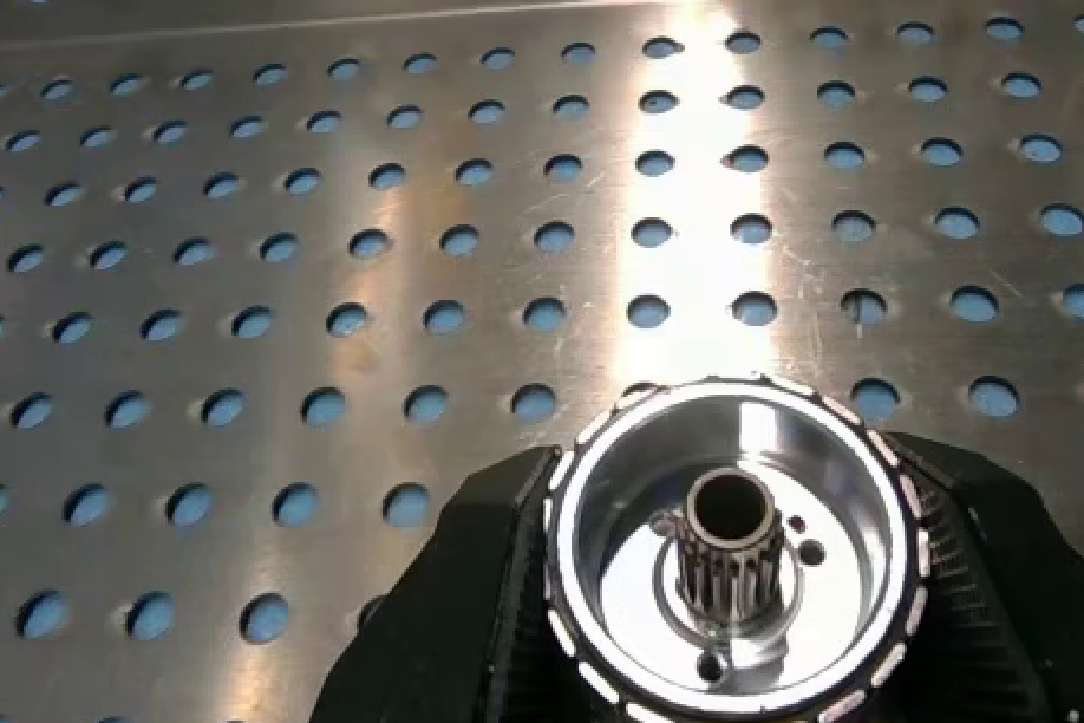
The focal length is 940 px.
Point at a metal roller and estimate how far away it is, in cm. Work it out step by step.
Pixel: (738, 572)
Edges: (549, 578), (919, 578)
Size in pixels = 919 - 549 = 370 px
True size ≈ 3.5 cm
Distance = focal length × true size / size in pixels = 940 × 3.5 / 370 = 8.9 cm
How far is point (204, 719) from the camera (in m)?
0.114
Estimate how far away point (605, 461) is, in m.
0.099
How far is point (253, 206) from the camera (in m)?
0.166
